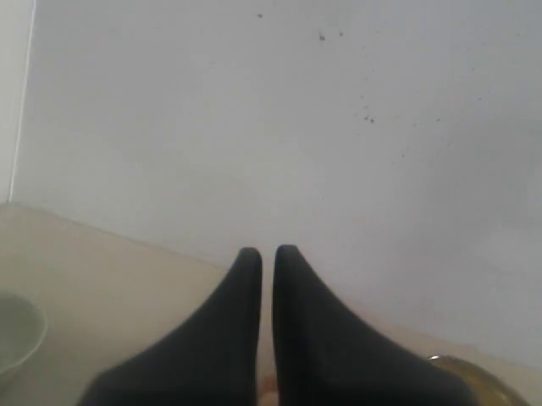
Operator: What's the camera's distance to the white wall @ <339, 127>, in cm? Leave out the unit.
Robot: 61.5
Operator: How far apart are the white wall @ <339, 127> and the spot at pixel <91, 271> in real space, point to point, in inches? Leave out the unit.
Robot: 16.5
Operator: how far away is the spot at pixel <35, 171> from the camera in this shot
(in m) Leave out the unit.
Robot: 0.714
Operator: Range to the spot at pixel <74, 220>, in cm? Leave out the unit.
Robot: 73.2
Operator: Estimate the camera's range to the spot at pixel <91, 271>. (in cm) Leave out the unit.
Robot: 61.0
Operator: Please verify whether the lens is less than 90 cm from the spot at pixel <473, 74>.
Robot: yes
